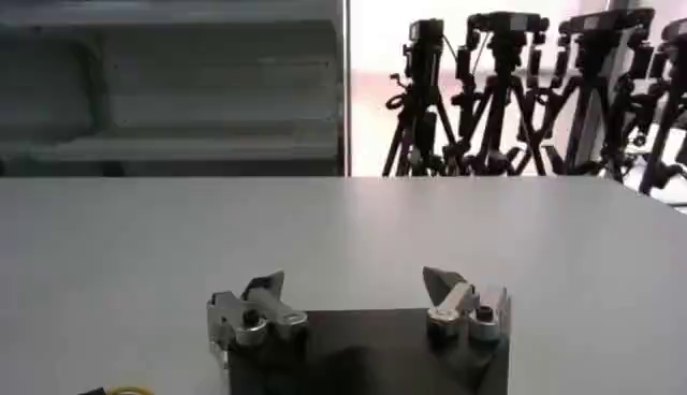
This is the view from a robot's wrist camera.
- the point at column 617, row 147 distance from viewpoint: 108.1cm.
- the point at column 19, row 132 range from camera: 102.1cm.
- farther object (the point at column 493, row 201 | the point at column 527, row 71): The point at column 527, row 71.
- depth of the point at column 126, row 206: 45.3cm.
